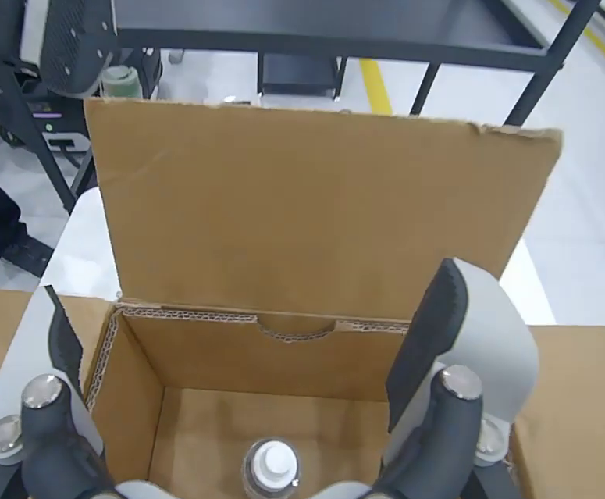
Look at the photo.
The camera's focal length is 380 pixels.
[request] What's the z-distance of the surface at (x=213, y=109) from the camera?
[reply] 6.5 inches
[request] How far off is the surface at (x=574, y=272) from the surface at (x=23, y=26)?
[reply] 59.6 inches
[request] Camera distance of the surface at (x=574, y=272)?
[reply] 50.2 inches
